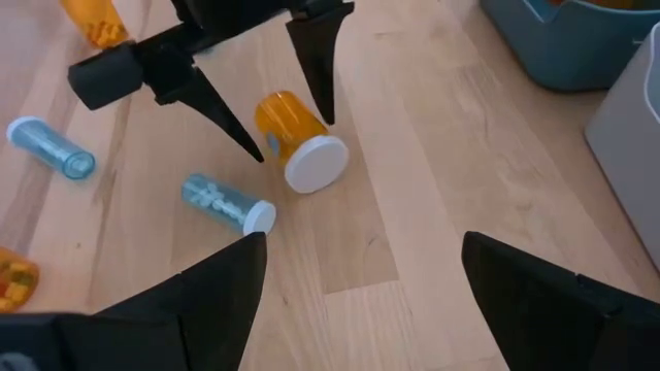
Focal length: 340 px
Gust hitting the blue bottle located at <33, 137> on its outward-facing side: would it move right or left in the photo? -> right
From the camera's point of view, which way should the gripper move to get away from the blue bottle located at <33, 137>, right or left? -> right
